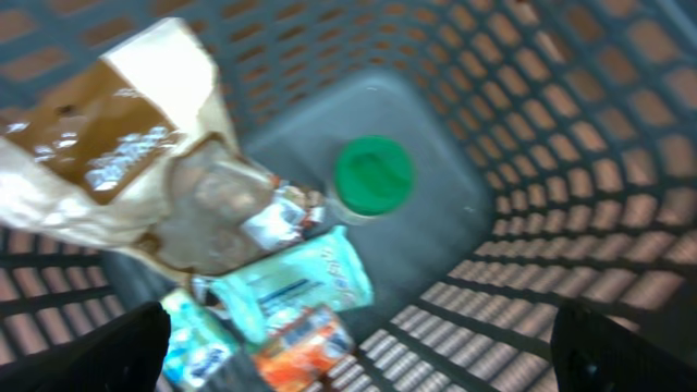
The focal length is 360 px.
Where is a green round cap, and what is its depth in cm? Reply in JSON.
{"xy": [374, 180], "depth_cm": 29.3}
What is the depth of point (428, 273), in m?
0.368
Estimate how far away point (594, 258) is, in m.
0.239
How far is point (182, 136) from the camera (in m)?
0.229
